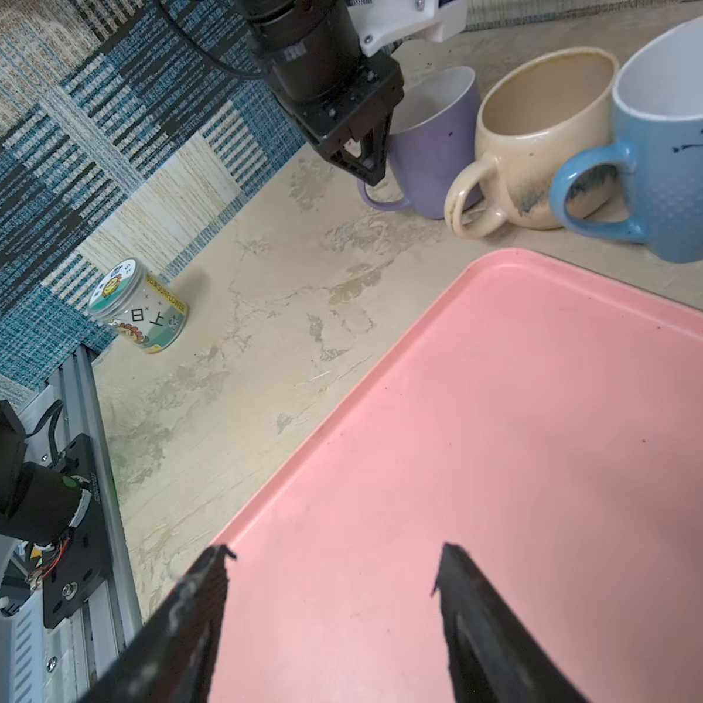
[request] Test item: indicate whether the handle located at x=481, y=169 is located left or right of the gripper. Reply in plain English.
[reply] Right, no doubt.
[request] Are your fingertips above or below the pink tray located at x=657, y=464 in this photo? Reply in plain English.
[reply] In the photo, the fingertips are below the pink tray located at x=657, y=464.
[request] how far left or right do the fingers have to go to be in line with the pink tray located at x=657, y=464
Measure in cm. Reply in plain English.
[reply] Approximately 16.6 centimeters right.
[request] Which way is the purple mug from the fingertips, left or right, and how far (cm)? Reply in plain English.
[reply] It comes to 8.1 centimeters right.
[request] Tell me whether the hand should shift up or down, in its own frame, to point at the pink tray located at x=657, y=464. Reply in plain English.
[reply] Go down.
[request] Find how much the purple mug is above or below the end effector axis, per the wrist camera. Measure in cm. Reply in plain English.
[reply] Moving 8.1 centimeters up aligns it.
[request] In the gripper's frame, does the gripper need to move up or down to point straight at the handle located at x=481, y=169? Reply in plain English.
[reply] You'd move up.
